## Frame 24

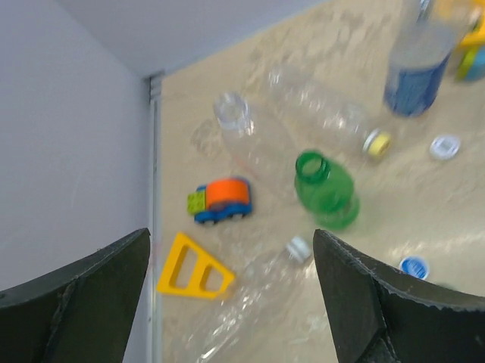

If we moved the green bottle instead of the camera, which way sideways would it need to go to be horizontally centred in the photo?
left
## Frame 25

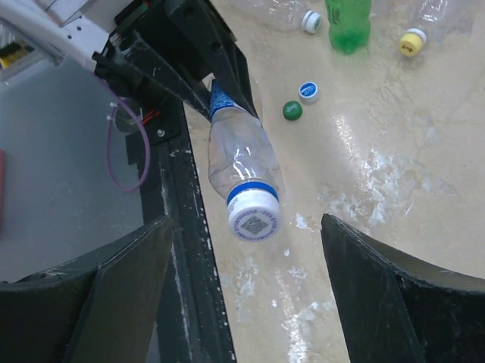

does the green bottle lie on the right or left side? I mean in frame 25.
right
